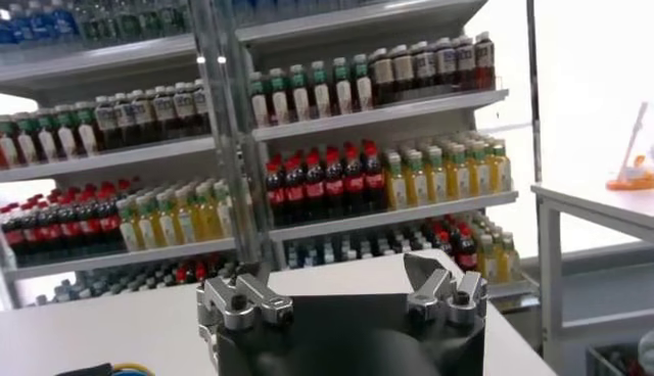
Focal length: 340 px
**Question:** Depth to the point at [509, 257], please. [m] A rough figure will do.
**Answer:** Depth: 1.19 meters.

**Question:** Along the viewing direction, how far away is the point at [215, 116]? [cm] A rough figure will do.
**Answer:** Approximately 104 centimeters.

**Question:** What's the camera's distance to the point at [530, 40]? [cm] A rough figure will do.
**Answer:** Roughly 104 centimeters from the viewpoint.

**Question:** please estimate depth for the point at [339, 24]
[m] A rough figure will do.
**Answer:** Approximately 1.13 meters.

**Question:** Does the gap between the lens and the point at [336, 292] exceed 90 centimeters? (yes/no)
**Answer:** no

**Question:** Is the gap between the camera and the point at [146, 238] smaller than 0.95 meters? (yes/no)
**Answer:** no

